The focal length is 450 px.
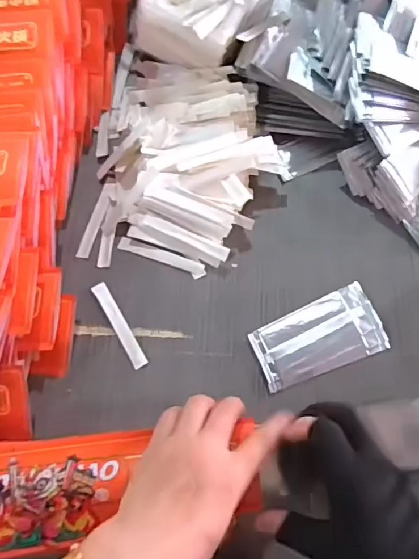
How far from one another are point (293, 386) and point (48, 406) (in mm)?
224

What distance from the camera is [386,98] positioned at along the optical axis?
0.418m

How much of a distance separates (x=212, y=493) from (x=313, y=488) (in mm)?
89

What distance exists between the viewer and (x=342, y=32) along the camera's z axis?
0.421 metres

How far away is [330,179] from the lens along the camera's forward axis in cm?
48.6

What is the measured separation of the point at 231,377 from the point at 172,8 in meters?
0.369

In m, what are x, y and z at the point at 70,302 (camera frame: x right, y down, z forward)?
(-0.130, 0.018, 0.454)

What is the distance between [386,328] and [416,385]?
57 mm

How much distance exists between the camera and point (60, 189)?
47.5cm

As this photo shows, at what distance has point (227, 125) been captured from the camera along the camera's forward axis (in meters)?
0.451

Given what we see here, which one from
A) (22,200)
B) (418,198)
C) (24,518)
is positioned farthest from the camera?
(418,198)

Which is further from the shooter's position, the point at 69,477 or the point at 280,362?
the point at 280,362

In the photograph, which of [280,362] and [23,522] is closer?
[23,522]

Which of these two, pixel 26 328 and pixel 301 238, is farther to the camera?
pixel 301 238

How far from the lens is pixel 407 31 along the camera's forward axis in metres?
0.400

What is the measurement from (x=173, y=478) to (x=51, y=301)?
20.1 cm

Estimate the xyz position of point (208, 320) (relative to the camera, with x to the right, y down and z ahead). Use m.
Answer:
(0.001, 0.037, 0.457)

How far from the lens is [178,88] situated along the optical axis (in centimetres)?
48.4

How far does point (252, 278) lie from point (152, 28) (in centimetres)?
27.9

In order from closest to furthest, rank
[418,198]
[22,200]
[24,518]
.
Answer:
[24,518] → [22,200] → [418,198]

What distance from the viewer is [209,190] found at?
45.1 cm

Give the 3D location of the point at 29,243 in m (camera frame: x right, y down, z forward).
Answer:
(-0.161, -0.035, 0.428)

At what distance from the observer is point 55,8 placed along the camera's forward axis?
0.434 m
